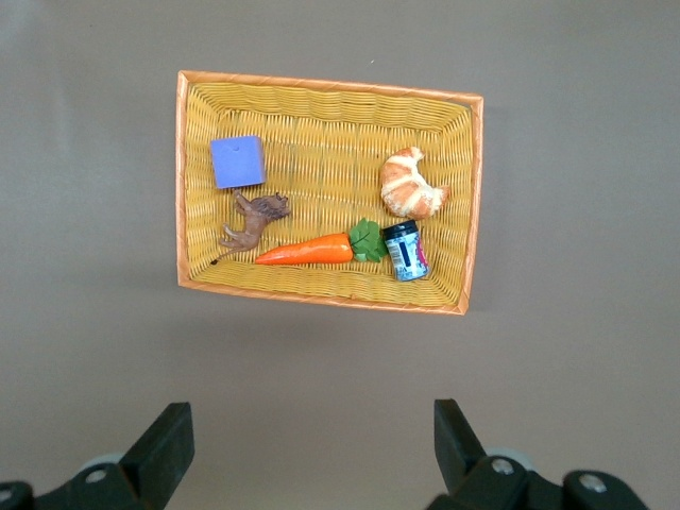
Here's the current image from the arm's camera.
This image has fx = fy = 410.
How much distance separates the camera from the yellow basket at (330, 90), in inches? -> 20.6 inches.
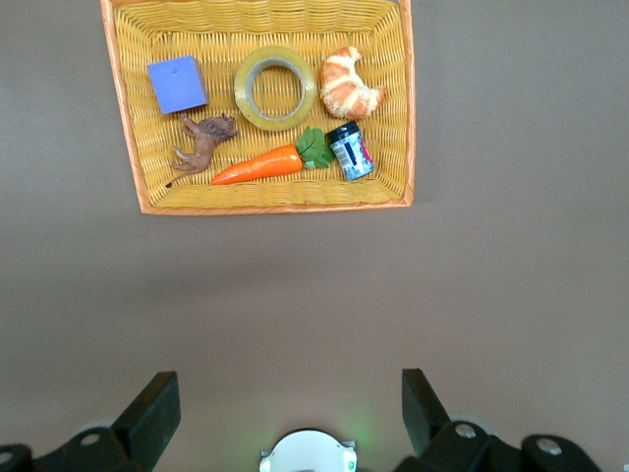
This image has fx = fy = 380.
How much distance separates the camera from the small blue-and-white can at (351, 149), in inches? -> 21.3 inches.
